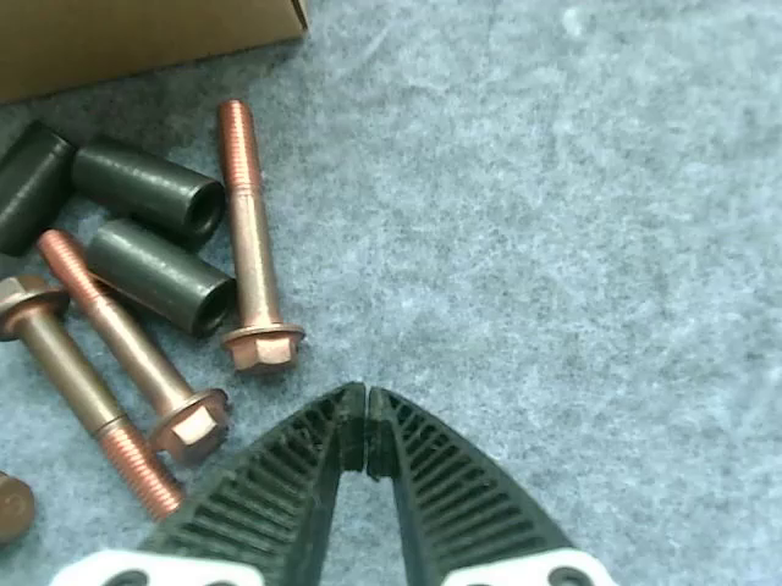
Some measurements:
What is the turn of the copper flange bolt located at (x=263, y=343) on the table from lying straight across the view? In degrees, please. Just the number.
74
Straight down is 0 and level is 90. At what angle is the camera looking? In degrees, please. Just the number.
11
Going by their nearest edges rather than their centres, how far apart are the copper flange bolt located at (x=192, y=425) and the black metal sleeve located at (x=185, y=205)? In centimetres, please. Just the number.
1.2
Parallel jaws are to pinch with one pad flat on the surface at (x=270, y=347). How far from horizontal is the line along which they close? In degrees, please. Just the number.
70
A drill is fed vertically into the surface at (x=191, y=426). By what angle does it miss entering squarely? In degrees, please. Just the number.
12
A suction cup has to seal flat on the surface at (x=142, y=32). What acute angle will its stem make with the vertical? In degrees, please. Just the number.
88
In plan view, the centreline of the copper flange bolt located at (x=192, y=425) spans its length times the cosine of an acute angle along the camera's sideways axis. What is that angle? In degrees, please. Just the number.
43
